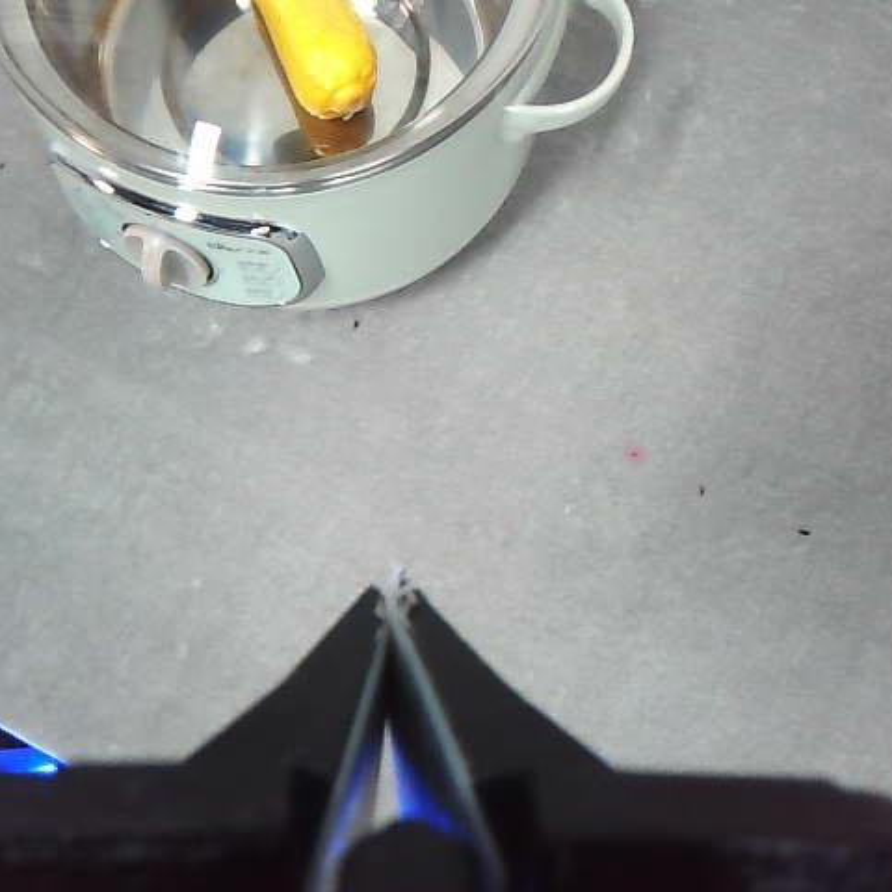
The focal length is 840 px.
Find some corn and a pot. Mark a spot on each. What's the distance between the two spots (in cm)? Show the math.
Corn: at (320, 54), depth ≈ 36.4 cm
Pot: at (327, 225), depth ≈ 33.2 cm
Difference across the image ≈ 8.2 cm
Depth difference = 36.4 - 33.2 = 3.2 cm
Distance = √(difference across the image² + depth difference²) = √(8.2² + 3.2²) = 8.8 cm
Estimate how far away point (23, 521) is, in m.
0.418
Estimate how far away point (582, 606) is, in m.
0.408
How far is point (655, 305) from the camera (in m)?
0.438
